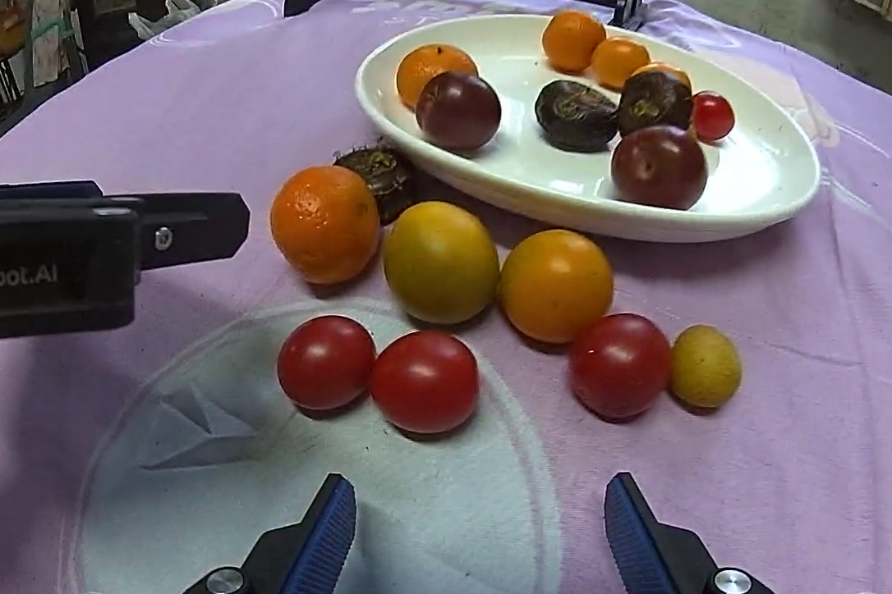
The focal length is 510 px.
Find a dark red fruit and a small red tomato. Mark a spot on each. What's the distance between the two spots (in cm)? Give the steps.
Dark red fruit: pixel (659, 167), depth: about 18.1 cm
Small red tomato: pixel (326, 356), depth: about 13.9 cm
Difference across the image: about 13.6 cm
Depth difference = 18.1 - 13.9 = 4.2 cm
Distance = sqrt(difference across the image^2 + depth difference^2) = sqrt(13.6^2 + 4.2^2) = 14.2 cm
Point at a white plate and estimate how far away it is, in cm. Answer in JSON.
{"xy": [765, 175], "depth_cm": 23.7}
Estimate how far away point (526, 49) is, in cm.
31.3
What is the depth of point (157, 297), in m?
0.178
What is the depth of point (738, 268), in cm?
20.4
